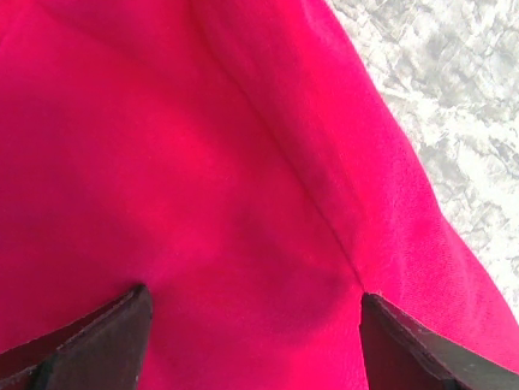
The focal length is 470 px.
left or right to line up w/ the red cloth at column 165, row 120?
Left, as far as I can tell.
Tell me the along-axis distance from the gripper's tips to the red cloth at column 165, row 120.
Close to 3.2 cm.
